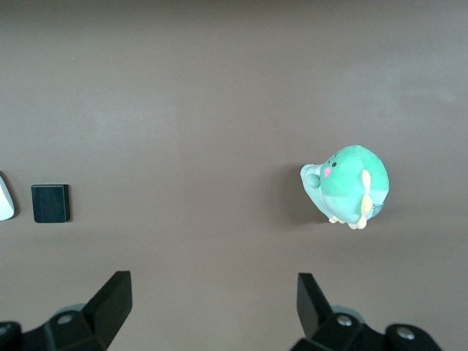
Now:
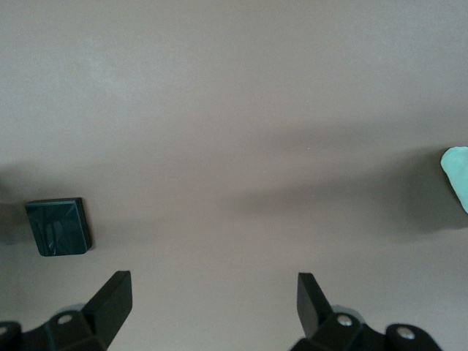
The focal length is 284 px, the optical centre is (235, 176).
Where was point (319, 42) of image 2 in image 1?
[219, 96]
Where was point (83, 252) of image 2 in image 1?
[63, 221]
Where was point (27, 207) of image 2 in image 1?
[31, 188]
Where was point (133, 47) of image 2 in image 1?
[110, 94]
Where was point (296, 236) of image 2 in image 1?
[207, 221]
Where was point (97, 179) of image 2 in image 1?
[79, 173]
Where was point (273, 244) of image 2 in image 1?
[191, 226]
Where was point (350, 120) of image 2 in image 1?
[240, 144]
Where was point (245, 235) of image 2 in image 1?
[172, 217]
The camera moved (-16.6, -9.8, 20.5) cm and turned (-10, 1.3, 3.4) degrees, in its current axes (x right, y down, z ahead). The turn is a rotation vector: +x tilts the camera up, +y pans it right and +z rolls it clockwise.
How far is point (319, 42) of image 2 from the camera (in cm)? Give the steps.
Same point in image 1: (219, 96)
Lens distortion: small
Without the rotation = (219, 96) rotated by (10, -1.3, -3.4) degrees = (205, 40)
Parallax in x = 205 - 319 = -114 px
Pixels from centre = 205 - 235 = -30 px
Depth = (focal length × move right - pixels from centre × move ahead) / parallax = (284 × (-16.6) - (-30) × 20.5) / (-114) = (-4714.4 - (-615)) / (-114) = -4099.4 / (-114) = 36.0 cm
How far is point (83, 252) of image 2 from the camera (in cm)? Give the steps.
Same point in image 1: (63, 221)
Lens distortion: small
Without the rotation = (63, 221) rotated by (10, -1.3, -3.4) degrees = (58, 182)
Parallax in y = 182 - 252 = -70 px
Pixels from centre = 182 - 176 = 6 px
Depth = (focal length × move down - pixels from centre × move ahead) / parallax = (284 × (-9.8) - 6 × 20.5) / (-70) = (-2783.2 - 123) / (-70) = -2906.2 / (-70) = 41.5 cm
